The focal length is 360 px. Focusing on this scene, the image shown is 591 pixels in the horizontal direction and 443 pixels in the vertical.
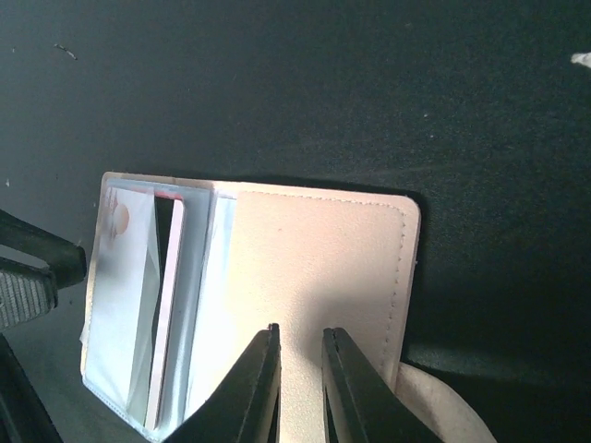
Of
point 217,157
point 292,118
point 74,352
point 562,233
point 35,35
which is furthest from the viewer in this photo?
point 35,35

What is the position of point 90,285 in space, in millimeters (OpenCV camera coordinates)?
(-98, 31, 174)

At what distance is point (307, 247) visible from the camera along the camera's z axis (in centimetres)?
10.2

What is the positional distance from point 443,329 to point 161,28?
0.170 meters

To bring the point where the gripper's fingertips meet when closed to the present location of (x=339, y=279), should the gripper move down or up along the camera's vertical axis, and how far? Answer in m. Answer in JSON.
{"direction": "up", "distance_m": 0.018}

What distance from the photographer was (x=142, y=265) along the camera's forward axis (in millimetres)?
137

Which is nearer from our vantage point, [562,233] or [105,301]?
[562,233]

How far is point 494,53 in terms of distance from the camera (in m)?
0.081

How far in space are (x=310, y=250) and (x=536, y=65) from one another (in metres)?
0.067

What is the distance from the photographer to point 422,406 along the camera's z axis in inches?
3.31

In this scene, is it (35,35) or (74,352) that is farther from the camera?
(35,35)

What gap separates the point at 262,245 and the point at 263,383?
4.9cm

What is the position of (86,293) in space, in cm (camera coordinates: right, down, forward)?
(-11.0, 3.8, 19.1)

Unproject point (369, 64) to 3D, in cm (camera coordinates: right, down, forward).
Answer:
(2.2, -4.4, 10.0)

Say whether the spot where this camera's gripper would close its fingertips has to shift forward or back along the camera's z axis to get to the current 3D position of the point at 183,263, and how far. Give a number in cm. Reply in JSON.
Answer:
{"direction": "forward", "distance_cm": 3.1}

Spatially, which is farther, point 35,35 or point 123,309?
point 35,35

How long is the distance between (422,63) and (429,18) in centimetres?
1.1

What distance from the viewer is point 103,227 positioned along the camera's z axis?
158 mm

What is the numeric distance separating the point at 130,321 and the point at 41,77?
22.0 centimetres

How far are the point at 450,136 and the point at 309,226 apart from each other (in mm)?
43

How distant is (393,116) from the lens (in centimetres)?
9.5

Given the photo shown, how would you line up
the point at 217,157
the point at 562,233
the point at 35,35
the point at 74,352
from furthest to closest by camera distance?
1. the point at 35,35
2. the point at 74,352
3. the point at 217,157
4. the point at 562,233

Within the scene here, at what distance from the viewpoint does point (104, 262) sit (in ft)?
0.513

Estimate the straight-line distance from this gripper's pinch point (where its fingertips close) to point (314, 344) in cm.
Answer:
0.6

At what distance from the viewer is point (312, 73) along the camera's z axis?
111 millimetres

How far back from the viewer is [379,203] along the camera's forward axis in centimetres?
9.3

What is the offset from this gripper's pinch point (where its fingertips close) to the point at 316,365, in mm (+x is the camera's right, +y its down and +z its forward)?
(4, 6, 4)
